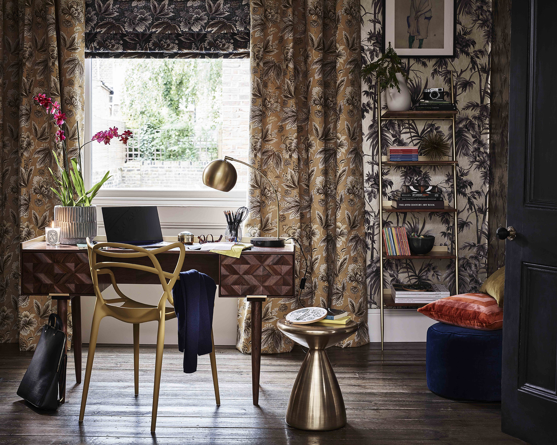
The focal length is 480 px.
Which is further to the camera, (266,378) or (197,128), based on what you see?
(197,128)

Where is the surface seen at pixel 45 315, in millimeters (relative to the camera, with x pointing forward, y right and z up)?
(3312, -1613, -643)

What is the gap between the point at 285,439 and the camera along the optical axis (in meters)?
2.06

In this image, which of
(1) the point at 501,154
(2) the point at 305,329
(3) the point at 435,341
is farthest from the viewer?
(1) the point at 501,154

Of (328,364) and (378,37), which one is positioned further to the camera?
(378,37)

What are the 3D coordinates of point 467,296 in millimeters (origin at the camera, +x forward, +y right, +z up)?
(2676, 1057, -415)

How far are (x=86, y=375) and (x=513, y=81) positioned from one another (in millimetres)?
2326

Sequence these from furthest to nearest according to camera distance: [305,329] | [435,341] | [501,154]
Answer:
[501,154] → [435,341] → [305,329]

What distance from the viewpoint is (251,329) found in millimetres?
2479

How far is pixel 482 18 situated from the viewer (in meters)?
3.41

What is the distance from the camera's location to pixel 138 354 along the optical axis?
2590 mm

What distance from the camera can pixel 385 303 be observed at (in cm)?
326

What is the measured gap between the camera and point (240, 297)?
2.69 meters

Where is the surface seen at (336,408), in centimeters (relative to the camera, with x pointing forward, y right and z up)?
(215, 26, -84)

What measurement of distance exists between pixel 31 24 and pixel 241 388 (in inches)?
109

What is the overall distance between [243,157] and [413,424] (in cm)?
215

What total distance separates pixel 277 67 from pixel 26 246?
1.94 meters

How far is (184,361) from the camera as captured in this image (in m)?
2.17

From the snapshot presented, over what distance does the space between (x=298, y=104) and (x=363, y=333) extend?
1691mm

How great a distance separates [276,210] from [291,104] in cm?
74

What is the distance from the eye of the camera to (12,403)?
2381 mm

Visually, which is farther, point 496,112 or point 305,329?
point 496,112

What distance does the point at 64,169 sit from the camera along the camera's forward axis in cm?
321
